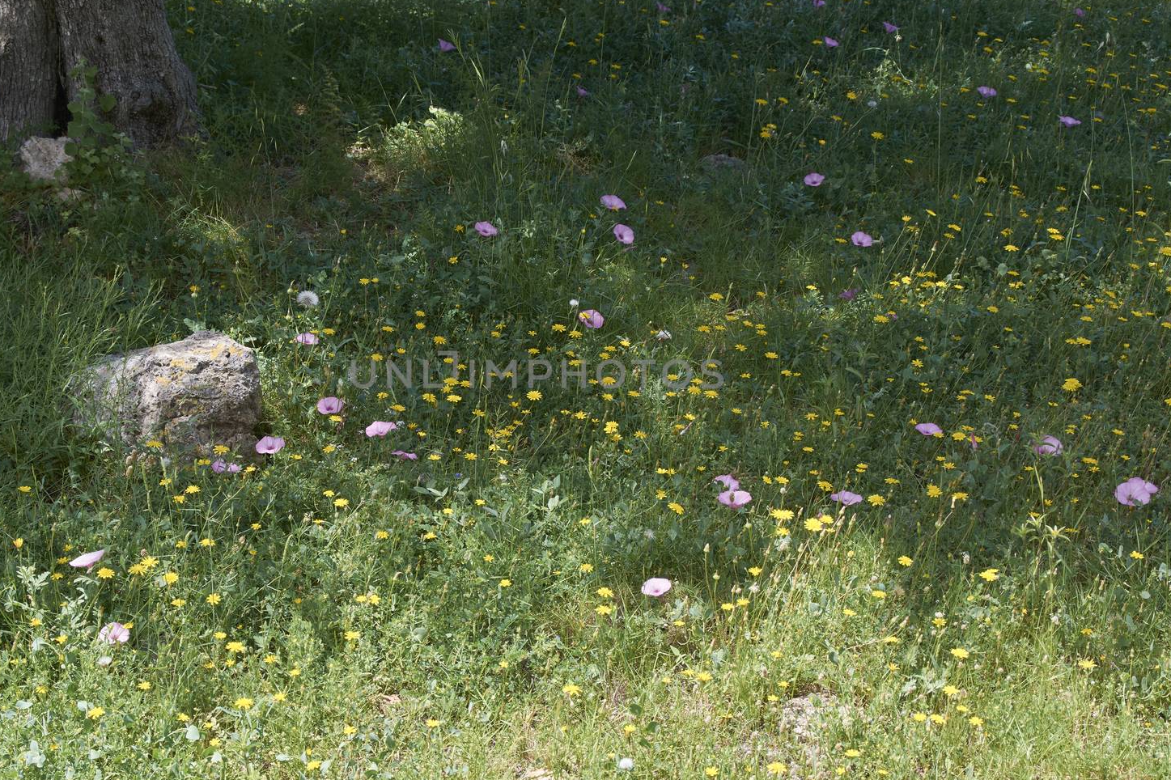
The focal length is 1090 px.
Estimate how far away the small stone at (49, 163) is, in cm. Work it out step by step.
Edge pixels: (20, 158), (72, 158)
Physical size: about 23.5 cm
Size in the image = 72 - 20 = 52 px
Distance = focal length * physical size / size in the image = 1090 * 23.5 / 52 = 492.6 cm
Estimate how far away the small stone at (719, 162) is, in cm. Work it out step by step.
Edge pixels: (700, 162), (743, 162)
Physical size: about 22.3 cm
Size in the image = 743 - 700 = 43 px
Distance = focal length * physical size / size in the image = 1090 * 22.3 / 43 = 565.3 cm
